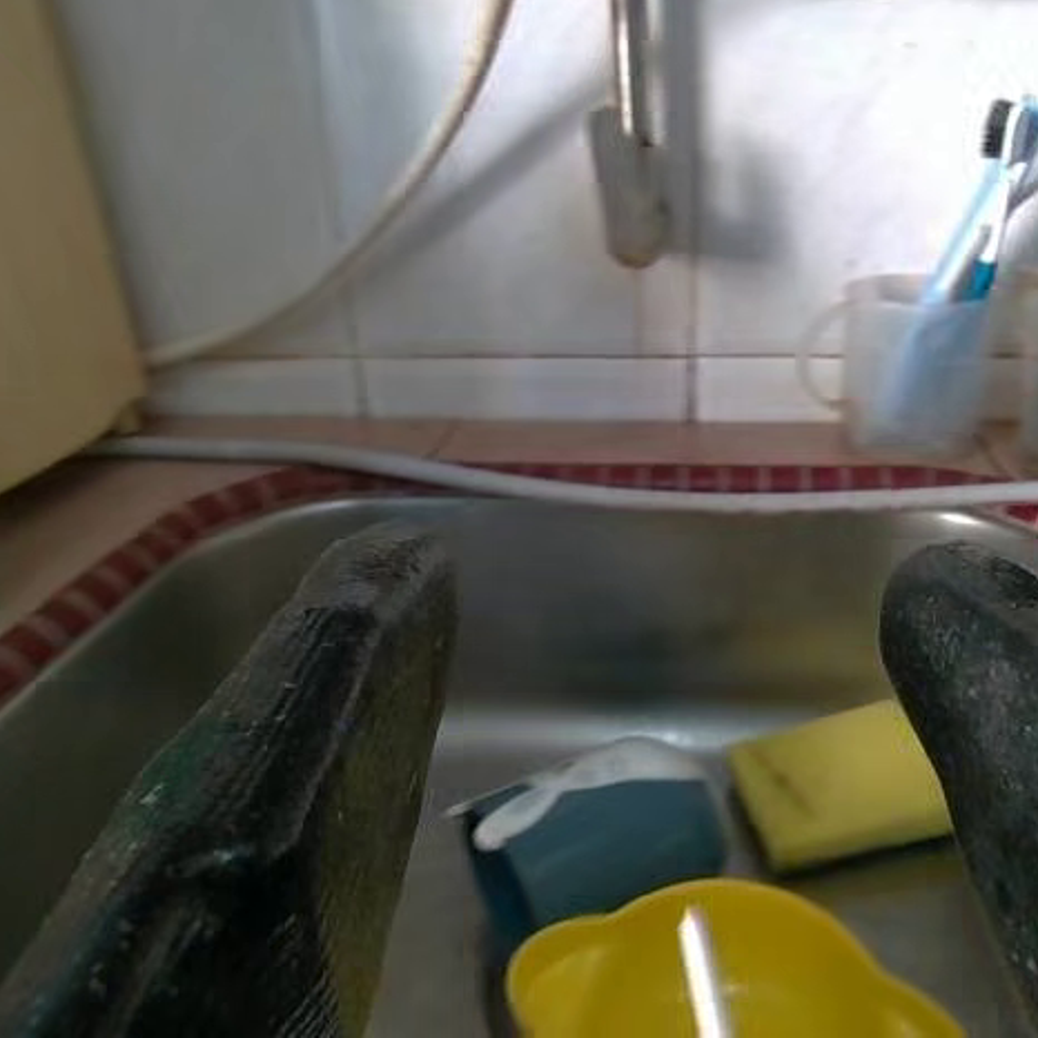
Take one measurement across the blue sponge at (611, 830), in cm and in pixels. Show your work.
True size: about 9.9 cm
Opposite edges: (475, 881), (711, 794)
Apparent size = sqrt((711 - 475)^2 + (881 - 794)^2) = 252 px
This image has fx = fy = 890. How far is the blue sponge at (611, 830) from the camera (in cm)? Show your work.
Distance = focal length * true size / apparent size = 890 * 9.9 / 252 = 35.0 cm
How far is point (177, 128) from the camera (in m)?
0.455
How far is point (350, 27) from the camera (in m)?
0.430
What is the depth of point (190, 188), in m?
0.467
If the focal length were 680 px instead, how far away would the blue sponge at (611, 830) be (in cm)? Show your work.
Distance = focal length * true size / apparent size = 680 * 9.9 / 252 = 26.7 cm
